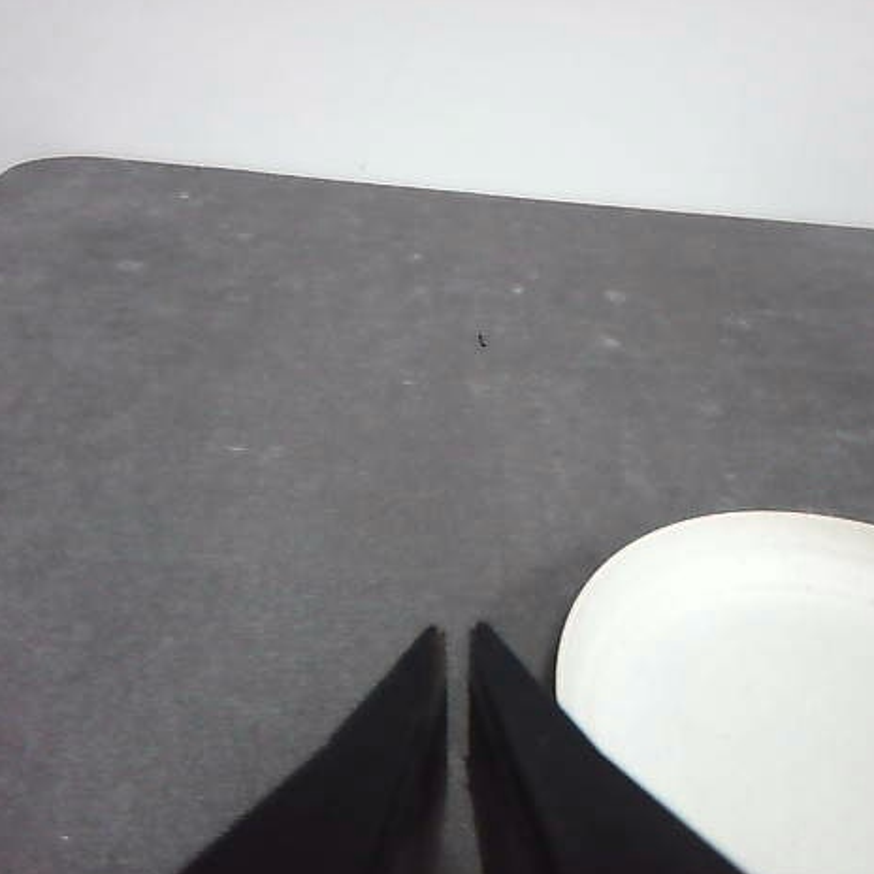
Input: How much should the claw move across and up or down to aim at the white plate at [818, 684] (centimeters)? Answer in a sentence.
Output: Before approaching the white plate, the arm must first move 11.8 centimetres to the right and 10.4 centimetres down.
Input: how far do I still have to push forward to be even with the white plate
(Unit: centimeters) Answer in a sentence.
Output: The along-axis distance from the fingertips to the white plate works out to 13.5 centimetres.
